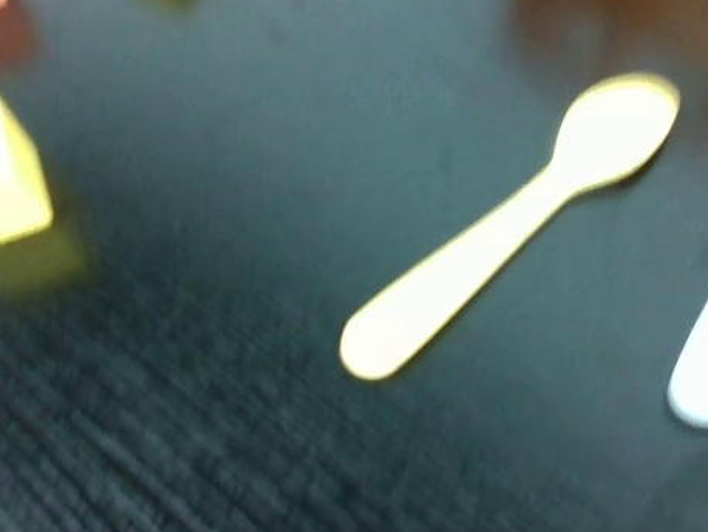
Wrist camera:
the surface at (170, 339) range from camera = 33 centimeters.
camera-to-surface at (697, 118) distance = 35 centimeters.
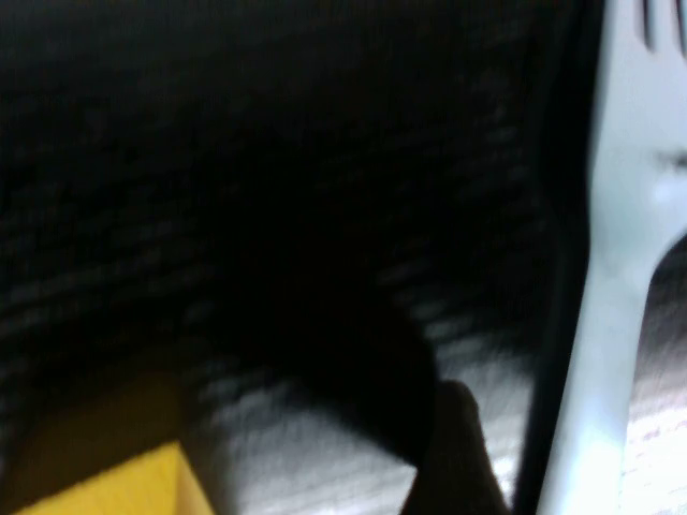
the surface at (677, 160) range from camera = 13 centimeters.
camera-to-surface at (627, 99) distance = 12 centimeters.
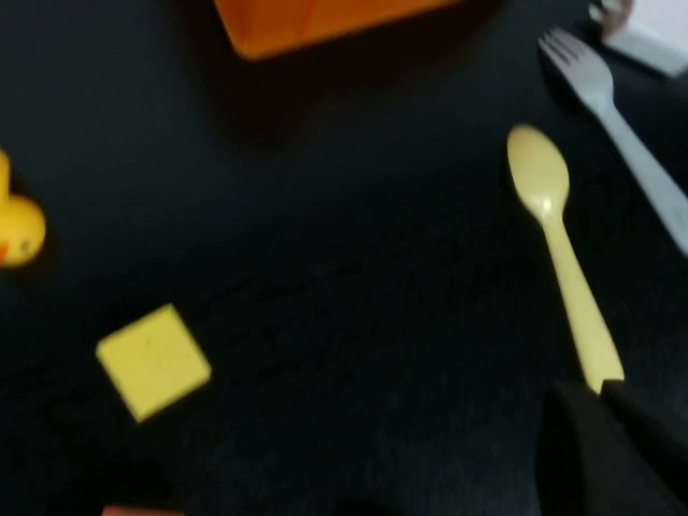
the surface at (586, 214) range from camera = 39 centimeters.
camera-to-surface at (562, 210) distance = 39 centimeters.
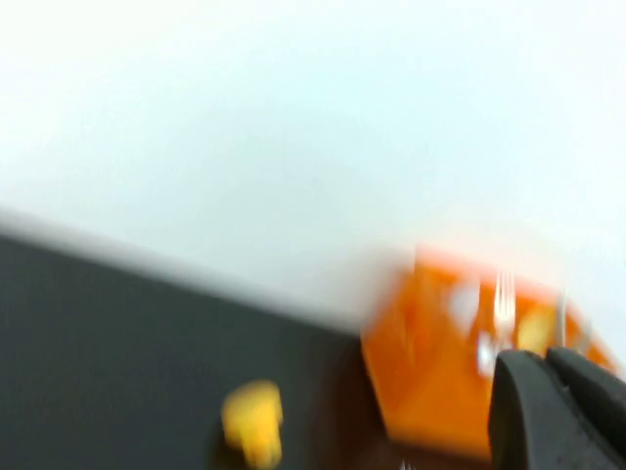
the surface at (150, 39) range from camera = 52 centimeters.
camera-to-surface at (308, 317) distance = 66 centimeters.
